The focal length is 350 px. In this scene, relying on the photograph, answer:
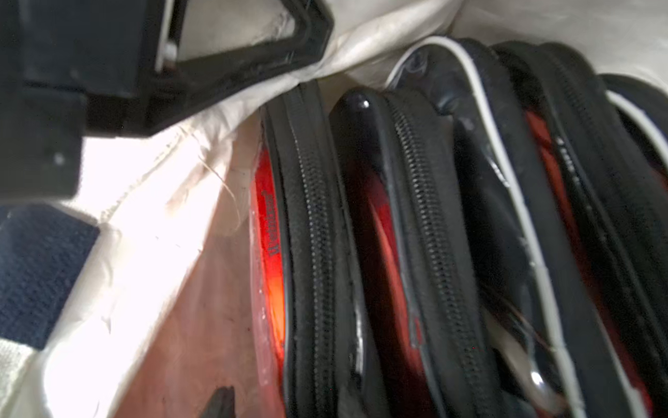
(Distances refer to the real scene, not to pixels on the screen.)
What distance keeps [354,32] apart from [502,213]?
7.6cm

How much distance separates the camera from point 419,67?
146mm

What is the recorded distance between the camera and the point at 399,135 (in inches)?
4.54

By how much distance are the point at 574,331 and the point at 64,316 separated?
0.15 metres

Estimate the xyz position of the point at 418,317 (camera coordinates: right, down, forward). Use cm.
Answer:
(2.2, 2.8, 10.0)

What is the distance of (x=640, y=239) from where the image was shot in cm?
11.8

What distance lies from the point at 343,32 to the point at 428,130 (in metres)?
0.04

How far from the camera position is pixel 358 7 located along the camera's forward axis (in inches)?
4.57

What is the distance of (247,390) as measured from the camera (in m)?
0.21

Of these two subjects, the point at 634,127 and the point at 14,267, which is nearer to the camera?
the point at 14,267

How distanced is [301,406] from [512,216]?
0.08 meters

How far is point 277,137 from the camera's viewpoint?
4.45 inches

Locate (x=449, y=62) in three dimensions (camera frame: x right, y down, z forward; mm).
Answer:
(41, -51, 136)

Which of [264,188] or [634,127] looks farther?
[634,127]

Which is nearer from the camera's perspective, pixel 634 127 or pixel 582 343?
pixel 582 343

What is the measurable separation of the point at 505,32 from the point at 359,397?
146 mm

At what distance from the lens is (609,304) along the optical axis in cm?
12.0

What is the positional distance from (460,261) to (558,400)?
0.154 feet

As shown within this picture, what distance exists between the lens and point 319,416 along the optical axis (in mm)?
90

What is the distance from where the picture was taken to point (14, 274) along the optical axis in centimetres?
9.2

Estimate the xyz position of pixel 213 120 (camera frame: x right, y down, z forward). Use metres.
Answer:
(-0.041, -0.027, 0.112)
